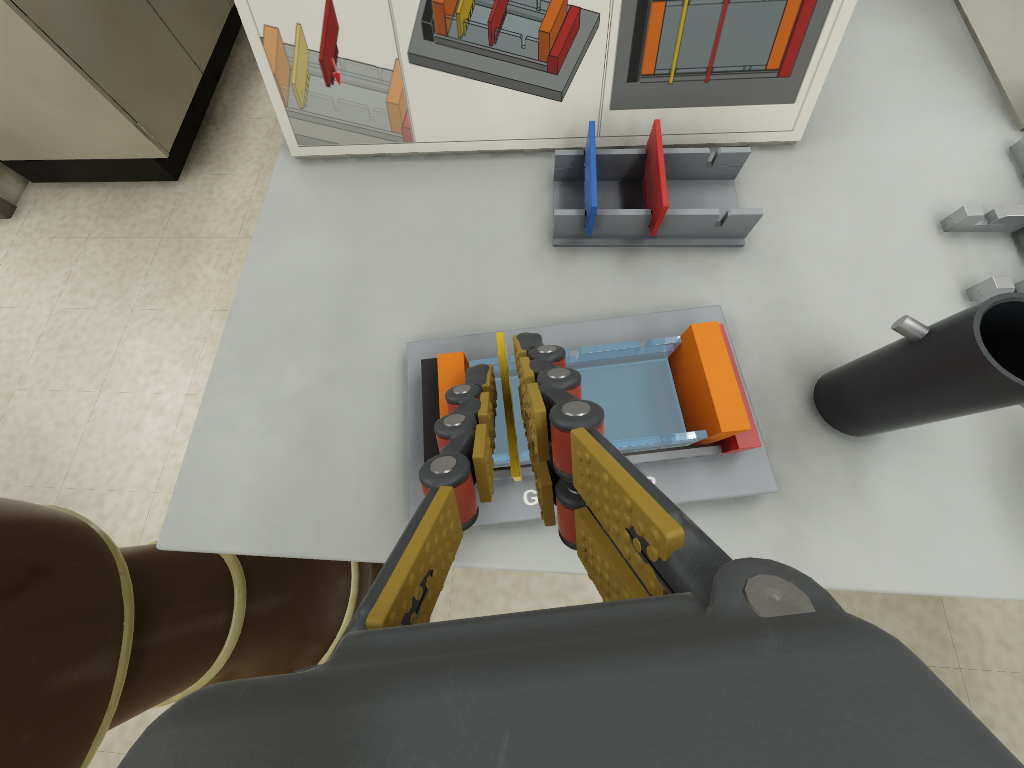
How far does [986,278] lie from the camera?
10.17 inches

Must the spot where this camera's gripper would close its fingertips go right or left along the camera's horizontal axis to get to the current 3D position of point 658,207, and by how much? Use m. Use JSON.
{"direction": "right", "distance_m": 0.099}

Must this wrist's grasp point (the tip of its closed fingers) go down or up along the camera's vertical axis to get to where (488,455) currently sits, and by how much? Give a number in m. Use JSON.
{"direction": "down", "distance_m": 0.018}

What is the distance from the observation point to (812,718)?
0.116 feet

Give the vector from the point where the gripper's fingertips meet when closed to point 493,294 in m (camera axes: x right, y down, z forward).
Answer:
(-0.012, -0.071, 0.107)

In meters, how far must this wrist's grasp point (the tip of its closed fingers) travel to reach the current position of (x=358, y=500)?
0.134

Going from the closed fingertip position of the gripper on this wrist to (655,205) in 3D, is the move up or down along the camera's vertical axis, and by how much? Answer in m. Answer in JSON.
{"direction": "up", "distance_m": 0.126}

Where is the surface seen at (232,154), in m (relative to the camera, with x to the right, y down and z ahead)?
(-1.144, -0.940, 1.533)

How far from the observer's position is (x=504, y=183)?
0.308 m

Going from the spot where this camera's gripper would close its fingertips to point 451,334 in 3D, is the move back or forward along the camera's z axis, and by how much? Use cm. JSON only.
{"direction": "forward", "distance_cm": 9.9}

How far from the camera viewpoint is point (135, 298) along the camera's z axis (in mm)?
1338

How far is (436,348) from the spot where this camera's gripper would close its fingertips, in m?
0.096

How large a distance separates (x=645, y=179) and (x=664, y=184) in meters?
0.043

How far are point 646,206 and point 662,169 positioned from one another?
3.5 cm

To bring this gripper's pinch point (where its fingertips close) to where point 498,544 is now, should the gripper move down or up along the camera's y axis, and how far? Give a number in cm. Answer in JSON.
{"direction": "down", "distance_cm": 9.1}

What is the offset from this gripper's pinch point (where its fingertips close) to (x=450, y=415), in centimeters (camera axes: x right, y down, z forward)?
(-2.0, 0.6, -3.5)

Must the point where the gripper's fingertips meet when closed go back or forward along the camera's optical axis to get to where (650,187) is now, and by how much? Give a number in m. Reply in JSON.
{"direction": "forward", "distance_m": 0.098}

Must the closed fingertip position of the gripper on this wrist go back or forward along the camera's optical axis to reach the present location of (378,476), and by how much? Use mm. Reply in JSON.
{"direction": "forward", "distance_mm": 70}

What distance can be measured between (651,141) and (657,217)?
0.065 meters

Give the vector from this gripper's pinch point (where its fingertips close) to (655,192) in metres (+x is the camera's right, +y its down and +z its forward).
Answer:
(0.100, -0.135, 0.086)
